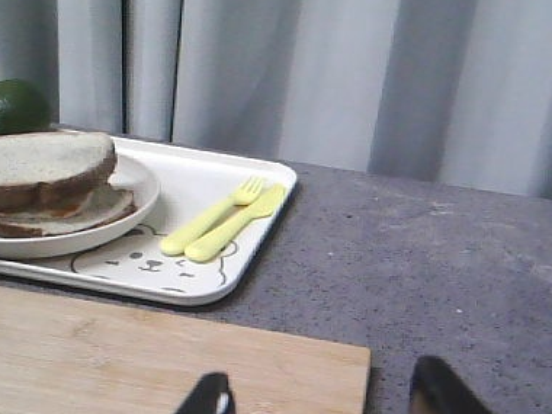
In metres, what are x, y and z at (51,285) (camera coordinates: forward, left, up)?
(0.510, 0.156, -0.055)

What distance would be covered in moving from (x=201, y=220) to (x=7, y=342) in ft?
0.687

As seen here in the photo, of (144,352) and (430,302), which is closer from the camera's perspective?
(144,352)

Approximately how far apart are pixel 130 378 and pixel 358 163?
1.456 ft

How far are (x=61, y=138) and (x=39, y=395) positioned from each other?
0.271 meters

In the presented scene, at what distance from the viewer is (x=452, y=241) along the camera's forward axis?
0.621m

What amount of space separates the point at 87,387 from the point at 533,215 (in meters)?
0.469

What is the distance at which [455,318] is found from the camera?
507 mm

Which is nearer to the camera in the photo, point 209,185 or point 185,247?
point 185,247

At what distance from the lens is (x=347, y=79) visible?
75.7 centimetres

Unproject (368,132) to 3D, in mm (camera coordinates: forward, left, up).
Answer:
(763, -99, 79)

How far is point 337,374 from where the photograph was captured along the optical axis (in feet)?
1.352

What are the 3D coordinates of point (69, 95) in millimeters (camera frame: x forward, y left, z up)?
(816, 229, 124)

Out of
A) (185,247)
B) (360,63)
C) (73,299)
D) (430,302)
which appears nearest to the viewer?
(73,299)

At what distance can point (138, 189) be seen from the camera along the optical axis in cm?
63.3

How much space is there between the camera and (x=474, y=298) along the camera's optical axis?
535mm

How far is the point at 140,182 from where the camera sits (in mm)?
644

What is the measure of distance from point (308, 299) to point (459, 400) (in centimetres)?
42.1

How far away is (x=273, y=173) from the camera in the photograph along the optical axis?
2.323 ft

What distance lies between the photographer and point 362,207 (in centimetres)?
67.4

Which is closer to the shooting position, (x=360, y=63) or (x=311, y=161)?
(x=360, y=63)

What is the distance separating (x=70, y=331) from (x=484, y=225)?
0.391 m

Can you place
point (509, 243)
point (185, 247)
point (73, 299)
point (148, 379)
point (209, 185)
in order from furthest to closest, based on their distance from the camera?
point (209, 185) > point (509, 243) > point (185, 247) > point (73, 299) > point (148, 379)
